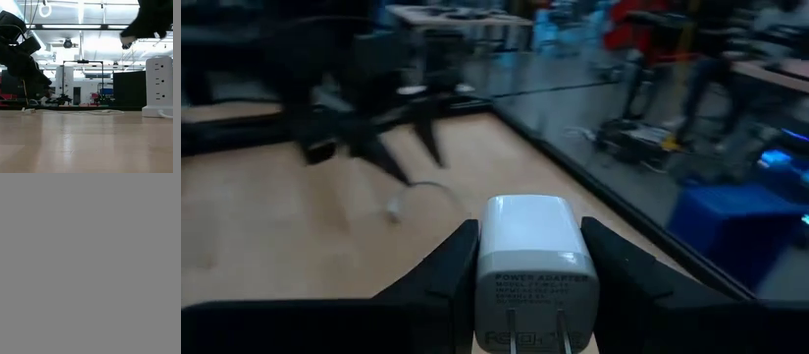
The point at [583, 99] is how far from the camera in metres? Round it. Digits only.
3.5

does the point at [607, 39] exceed 9 m in distance from the camera
no

From the camera, how far is the point at [666, 88] in metres? Round it. Digits only.
3.1

How far does the camera sit from the point at [781, 159] in metres? Round it. Digits only.
2.0

Depth to the point at [711, 39], please. (in metres) Round it. Digits only.
2.1

